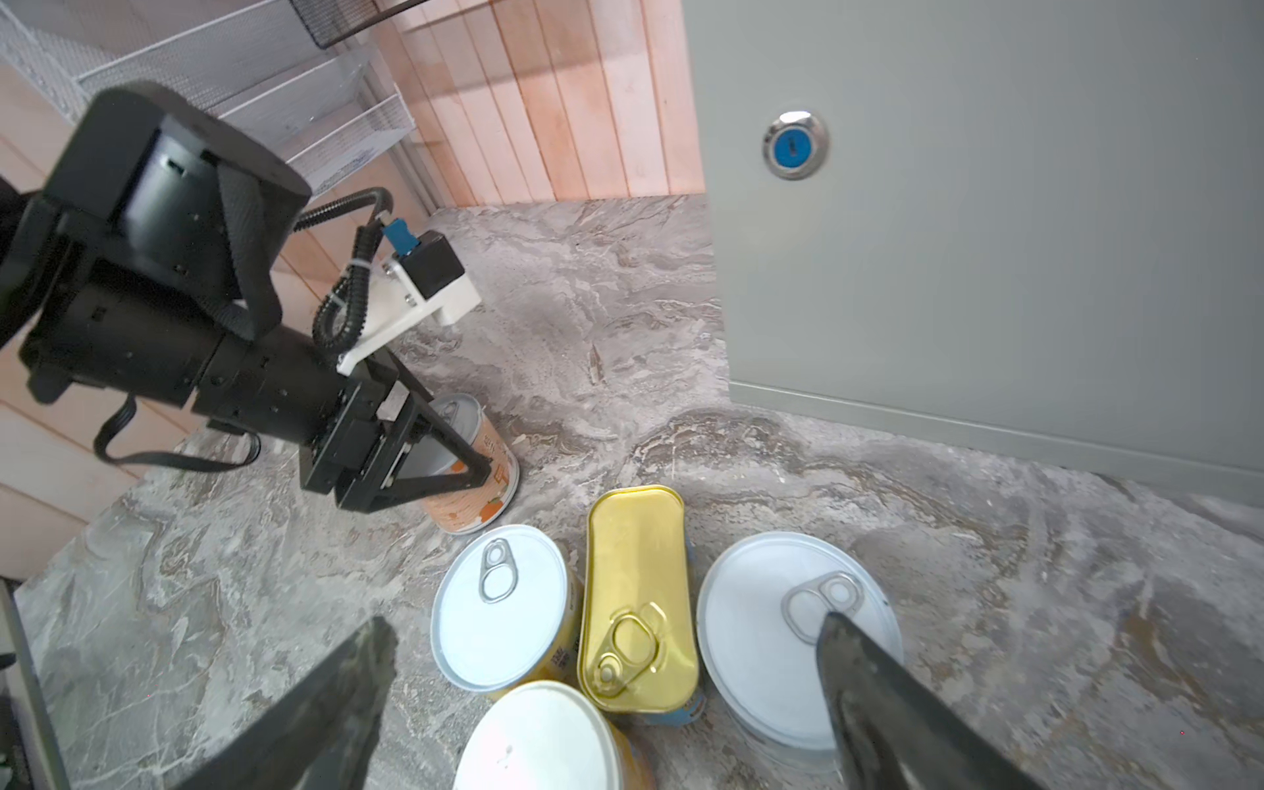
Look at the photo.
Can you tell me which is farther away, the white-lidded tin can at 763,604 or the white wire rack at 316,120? the white wire rack
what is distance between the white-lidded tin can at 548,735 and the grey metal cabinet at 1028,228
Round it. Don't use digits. twenty-six centimetres
